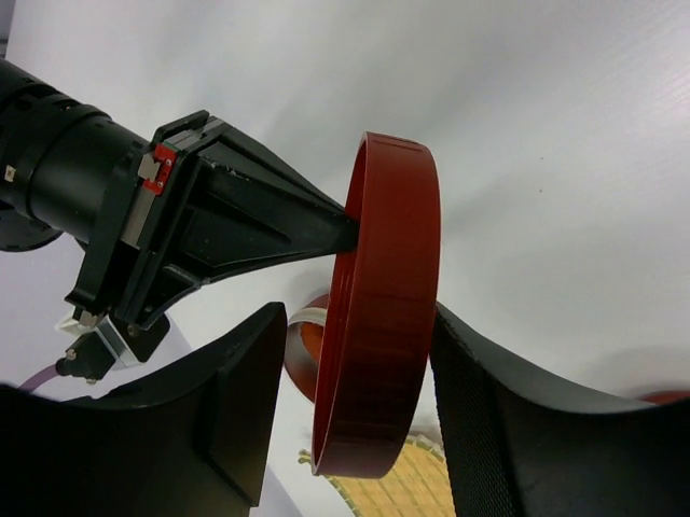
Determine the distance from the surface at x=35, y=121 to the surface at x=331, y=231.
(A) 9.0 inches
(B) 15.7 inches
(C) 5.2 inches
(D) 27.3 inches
(C) 5.2 inches
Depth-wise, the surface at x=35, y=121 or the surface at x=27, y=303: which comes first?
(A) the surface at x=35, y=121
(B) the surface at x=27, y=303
(A) the surface at x=35, y=121
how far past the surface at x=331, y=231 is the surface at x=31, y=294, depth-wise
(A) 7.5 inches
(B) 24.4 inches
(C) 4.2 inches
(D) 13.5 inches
(D) 13.5 inches
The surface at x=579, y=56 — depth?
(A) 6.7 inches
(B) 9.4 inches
(B) 9.4 inches
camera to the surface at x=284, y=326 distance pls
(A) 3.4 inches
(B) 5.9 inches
(B) 5.9 inches
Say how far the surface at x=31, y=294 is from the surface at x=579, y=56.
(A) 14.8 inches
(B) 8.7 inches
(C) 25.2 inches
(C) 25.2 inches
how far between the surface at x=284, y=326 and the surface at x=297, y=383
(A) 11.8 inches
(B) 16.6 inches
(A) 11.8 inches
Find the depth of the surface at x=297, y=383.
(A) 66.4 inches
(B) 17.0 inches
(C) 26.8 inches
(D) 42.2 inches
(B) 17.0 inches
